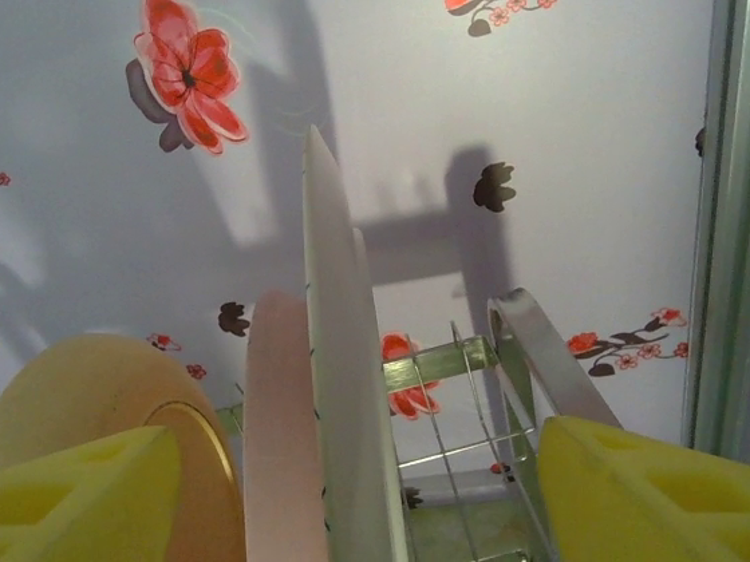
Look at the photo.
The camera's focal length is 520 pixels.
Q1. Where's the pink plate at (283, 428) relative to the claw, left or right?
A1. Going by the photo, left.

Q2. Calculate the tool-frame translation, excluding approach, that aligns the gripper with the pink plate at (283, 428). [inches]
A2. Go 0.8 inches left and 1.7 inches down.

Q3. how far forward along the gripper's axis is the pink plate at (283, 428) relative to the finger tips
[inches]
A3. About 1.9 inches.

